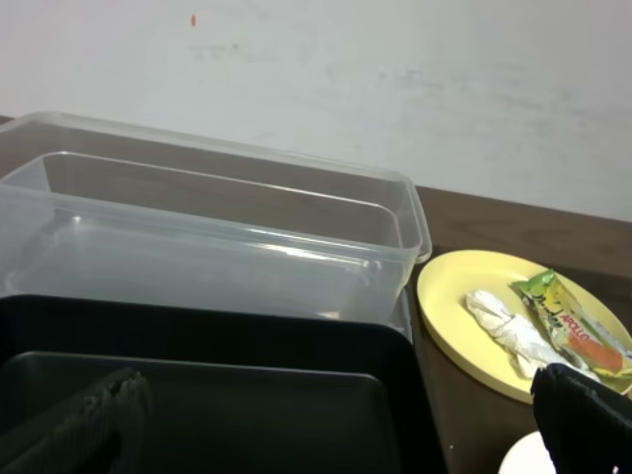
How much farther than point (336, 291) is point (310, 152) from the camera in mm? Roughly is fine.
291
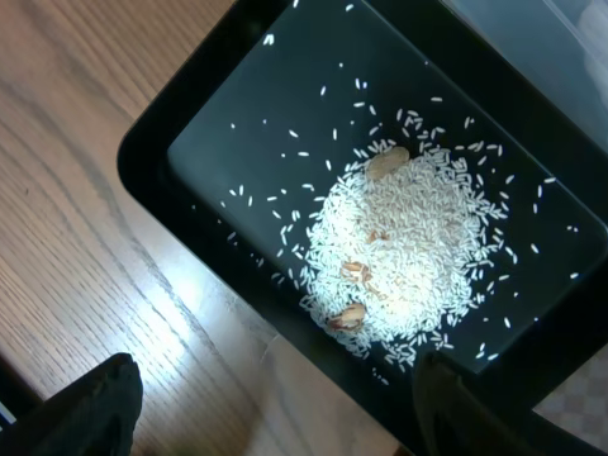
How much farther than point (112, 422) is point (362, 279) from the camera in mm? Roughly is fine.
183
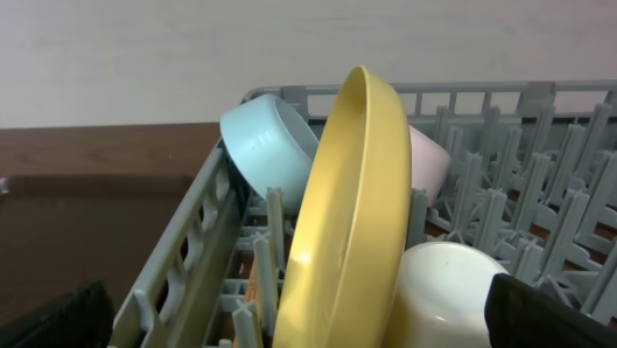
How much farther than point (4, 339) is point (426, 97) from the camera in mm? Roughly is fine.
413
